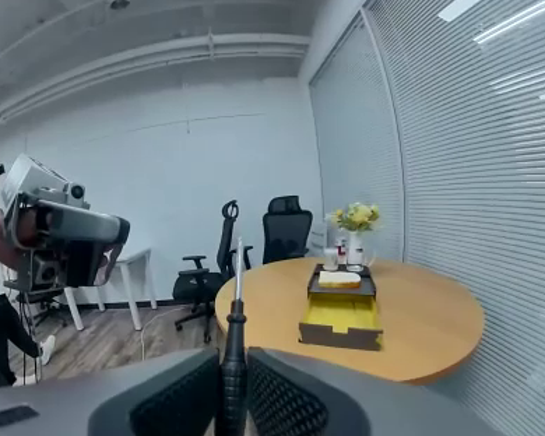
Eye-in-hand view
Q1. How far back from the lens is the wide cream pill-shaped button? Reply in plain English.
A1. I can't tell, because I don't see any wide cream pill-shaped button.

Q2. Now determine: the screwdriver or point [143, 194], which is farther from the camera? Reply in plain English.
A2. Between the screwdriver and point [143, 194], the object deeper in the scene is point [143, 194].

